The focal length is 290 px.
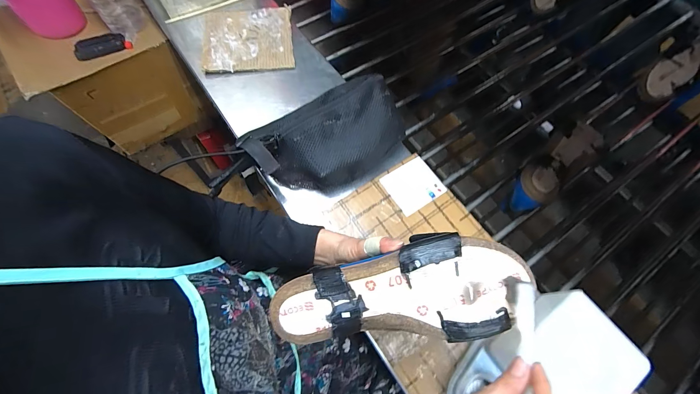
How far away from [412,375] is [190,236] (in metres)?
0.320

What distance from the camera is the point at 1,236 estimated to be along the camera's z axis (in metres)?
0.154

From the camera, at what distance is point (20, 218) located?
162mm

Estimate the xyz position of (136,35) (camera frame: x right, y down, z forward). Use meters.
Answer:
(-0.538, -0.406, 0.743)

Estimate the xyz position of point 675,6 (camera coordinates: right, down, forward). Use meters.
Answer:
(0.906, -0.529, 0.819)

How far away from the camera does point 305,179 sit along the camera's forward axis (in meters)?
0.460

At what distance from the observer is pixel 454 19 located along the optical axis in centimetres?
74.3

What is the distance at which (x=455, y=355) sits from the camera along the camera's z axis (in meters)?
0.392

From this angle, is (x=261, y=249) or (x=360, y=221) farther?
(x=360, y=221)

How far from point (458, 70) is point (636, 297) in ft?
3.389

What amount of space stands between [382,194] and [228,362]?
1.048ft

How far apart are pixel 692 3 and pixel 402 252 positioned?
1.183m

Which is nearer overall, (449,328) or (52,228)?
(52,228)

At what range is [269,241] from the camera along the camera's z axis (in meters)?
0.378

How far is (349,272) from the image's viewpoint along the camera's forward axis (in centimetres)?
28.1

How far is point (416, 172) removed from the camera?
500 mm

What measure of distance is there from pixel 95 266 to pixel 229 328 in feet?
0.330

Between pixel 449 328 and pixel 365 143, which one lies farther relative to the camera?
pixel 365 143

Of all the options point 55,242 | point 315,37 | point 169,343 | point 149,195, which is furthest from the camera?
point 315,37

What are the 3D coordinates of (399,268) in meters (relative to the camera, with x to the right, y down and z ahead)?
(0.044, 0.064, 0.263)

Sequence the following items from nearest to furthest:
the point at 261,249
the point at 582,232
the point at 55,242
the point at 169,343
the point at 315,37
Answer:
the point at 55,242
the point at 169,343
the point at 261,249
the point at 315,37
the point at 582,232

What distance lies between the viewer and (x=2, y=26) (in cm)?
71.4

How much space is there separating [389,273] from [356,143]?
0.239 m
